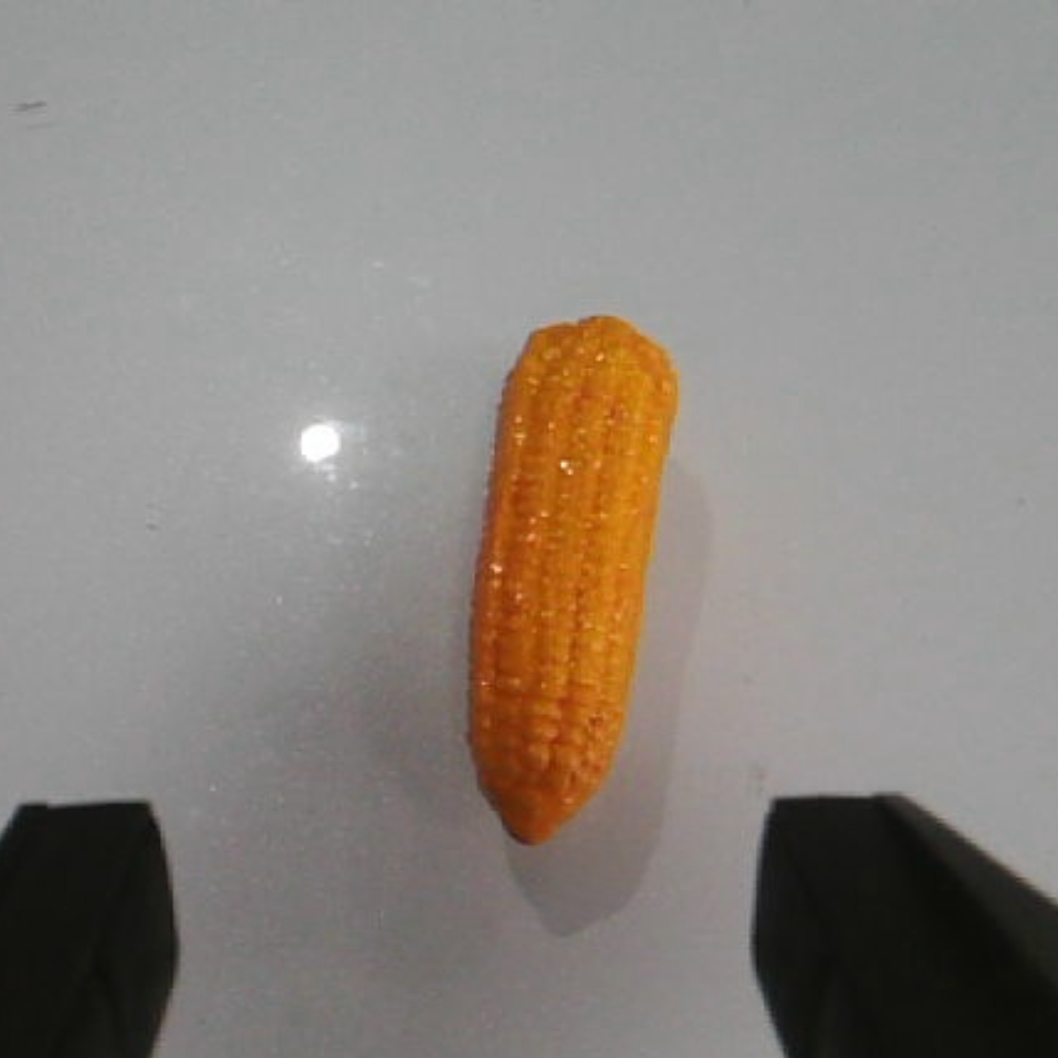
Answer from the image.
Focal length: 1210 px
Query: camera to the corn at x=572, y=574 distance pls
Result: It's 11.4 in away.
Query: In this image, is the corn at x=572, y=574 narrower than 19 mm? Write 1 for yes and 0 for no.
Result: 0
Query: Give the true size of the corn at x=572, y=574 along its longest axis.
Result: 5.3 in or so.
